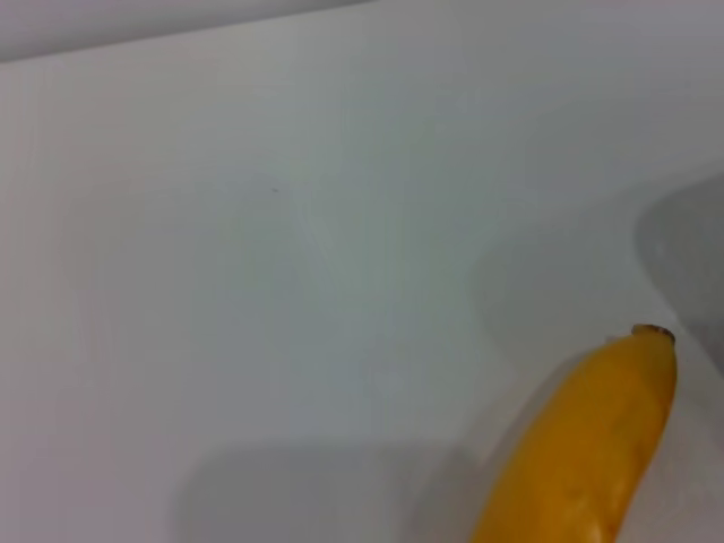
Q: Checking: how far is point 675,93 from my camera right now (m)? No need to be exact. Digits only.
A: 0.35
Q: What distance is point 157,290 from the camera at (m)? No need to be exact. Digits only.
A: 0.28
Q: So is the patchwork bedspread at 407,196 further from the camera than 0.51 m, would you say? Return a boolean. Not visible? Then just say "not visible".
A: not visible
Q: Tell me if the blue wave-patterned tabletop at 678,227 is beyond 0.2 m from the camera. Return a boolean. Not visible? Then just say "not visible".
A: not visible
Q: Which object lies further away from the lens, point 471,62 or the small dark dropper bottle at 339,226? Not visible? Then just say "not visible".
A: not visible
